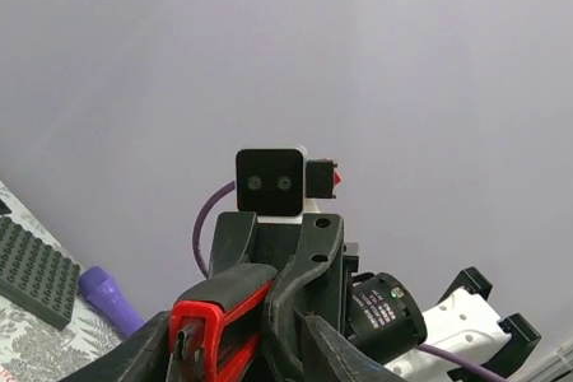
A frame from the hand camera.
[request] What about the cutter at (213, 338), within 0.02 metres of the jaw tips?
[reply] no
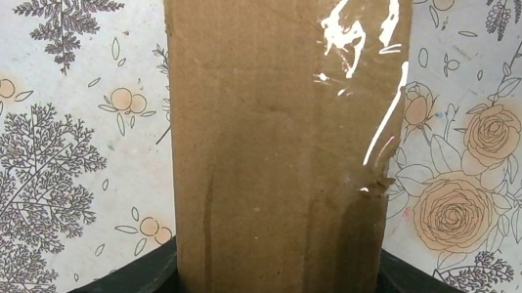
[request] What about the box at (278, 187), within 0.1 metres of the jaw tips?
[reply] yes
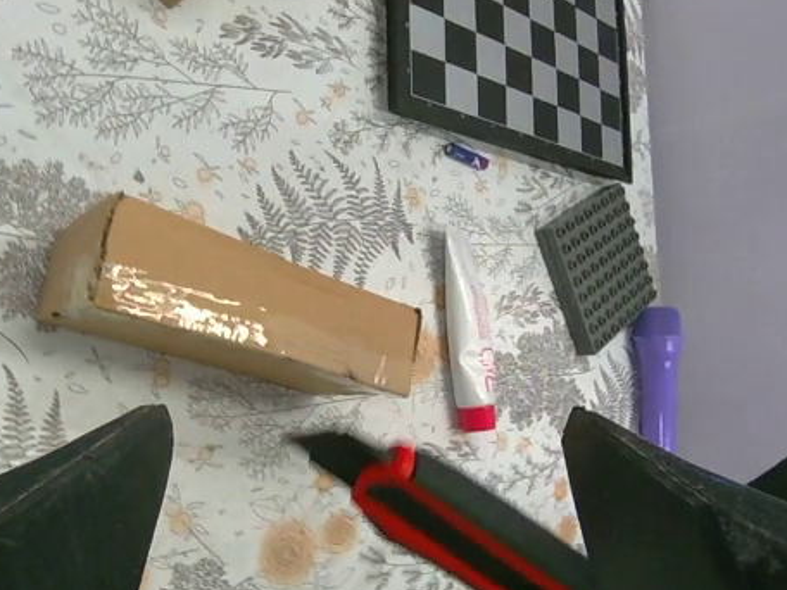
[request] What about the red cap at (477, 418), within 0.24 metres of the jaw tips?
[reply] no
